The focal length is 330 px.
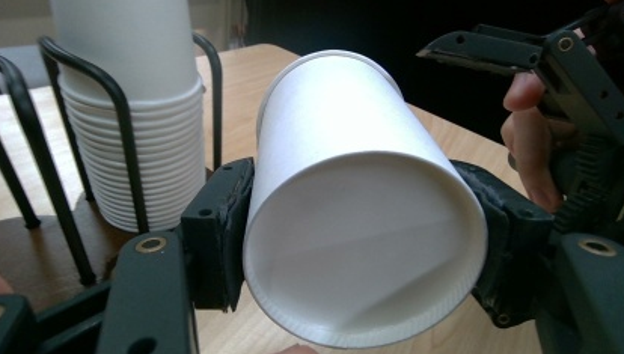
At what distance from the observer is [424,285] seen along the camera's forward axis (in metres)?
0.074

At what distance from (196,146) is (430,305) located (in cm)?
18.3

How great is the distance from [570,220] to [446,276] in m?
0.096

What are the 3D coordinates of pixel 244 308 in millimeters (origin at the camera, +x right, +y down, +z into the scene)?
(-43, 84, 210)

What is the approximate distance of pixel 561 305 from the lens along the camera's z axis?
0.201 feet

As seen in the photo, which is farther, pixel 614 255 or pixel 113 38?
pixel 113 38

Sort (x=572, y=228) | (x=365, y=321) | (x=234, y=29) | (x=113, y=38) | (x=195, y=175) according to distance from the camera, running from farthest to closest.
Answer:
(x=234, y=29) > (x=195, y=175) > (x=113, y=38) > (x=572, y=228) > (x=365, y=321)

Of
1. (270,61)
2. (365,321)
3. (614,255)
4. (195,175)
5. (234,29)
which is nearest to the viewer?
(614,255)

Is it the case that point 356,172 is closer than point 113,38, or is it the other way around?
point 356,172

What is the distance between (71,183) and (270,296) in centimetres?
26.9

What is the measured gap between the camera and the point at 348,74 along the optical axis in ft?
0.325

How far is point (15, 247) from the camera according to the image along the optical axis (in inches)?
7.96

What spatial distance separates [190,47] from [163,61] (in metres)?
0.024

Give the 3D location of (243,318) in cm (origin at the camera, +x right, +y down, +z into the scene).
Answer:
(-4.3, 8.8, 20.3)

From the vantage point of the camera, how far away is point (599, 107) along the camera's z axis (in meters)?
0.115

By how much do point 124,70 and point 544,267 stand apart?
7.22 inches

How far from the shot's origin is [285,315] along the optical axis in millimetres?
78

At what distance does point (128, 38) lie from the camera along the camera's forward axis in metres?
0.155

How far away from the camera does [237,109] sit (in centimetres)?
41.0

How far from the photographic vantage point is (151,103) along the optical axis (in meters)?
0.174

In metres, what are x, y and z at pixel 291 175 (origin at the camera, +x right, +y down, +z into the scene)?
(-0.004, 0.000, 0.064)

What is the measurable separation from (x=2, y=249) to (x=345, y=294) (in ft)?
0.766
